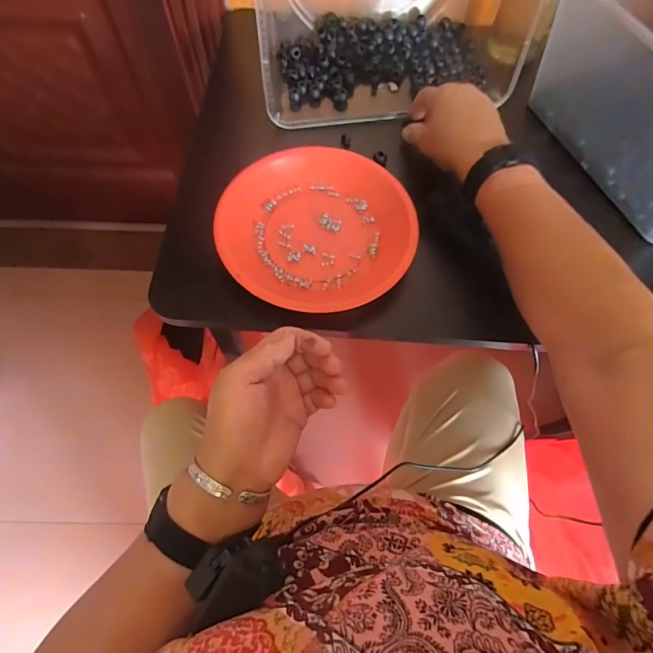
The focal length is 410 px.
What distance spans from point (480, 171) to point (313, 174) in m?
0.175

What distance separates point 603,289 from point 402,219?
0.191 metres

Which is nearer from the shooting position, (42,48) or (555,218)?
(555,218)

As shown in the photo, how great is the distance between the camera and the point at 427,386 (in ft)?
2.061

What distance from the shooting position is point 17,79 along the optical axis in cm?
90.3

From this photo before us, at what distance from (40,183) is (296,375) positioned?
1272mm

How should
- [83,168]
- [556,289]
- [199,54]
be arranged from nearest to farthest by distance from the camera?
[556,289], [199,54], [83,168]

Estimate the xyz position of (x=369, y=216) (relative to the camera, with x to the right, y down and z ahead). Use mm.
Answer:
(45, -116, 428)

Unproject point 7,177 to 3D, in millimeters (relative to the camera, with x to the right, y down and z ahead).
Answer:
(-915, -427, 1163)

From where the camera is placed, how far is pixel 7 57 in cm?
84.3

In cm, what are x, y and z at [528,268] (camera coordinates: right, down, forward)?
(16.9, -4.8, 34.0)

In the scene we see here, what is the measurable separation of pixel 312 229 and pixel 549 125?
332 mm

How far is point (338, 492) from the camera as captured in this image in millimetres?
447

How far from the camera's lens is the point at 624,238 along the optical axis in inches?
18.36

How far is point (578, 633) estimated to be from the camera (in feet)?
0.650

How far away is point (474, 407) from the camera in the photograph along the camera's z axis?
22.43 inches

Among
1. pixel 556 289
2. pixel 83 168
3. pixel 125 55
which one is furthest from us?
pixel 83 168

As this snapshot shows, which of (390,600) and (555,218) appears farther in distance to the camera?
(555,218)

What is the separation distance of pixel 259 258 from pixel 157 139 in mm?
823

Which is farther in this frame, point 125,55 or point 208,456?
point 125,55

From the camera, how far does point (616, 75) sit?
18.28 inches

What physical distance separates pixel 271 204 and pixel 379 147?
6.36 inches

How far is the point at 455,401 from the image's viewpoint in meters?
0.585
